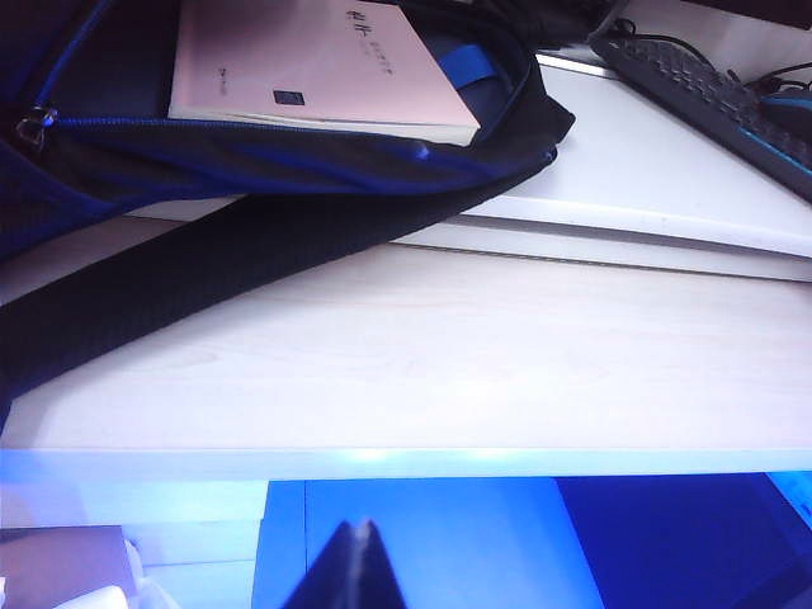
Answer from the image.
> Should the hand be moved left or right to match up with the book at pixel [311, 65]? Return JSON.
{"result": "left"}
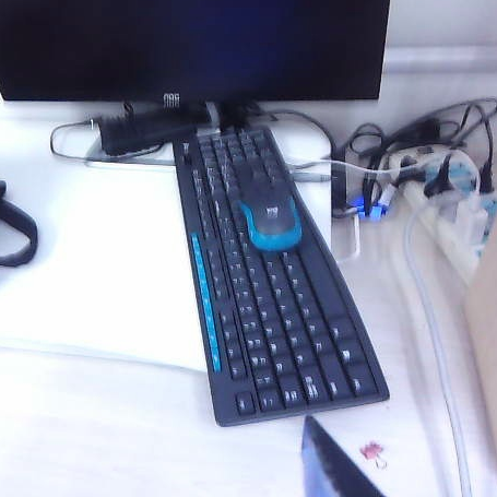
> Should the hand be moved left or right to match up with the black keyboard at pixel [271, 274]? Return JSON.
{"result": "right"}
